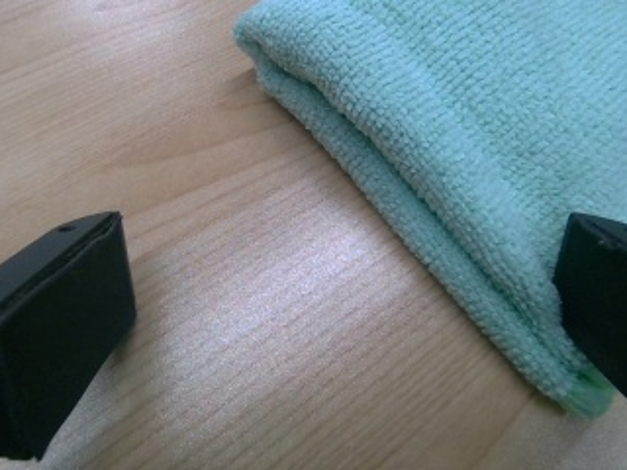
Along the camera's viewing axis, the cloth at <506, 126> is 9 cm out.
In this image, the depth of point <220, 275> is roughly 10 cm.
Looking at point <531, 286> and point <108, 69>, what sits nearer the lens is point <531, 286>.
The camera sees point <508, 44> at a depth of 10 cm.
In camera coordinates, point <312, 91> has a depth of 11 cm.
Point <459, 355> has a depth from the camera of 9 cm.
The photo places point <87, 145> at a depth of 11 cm.
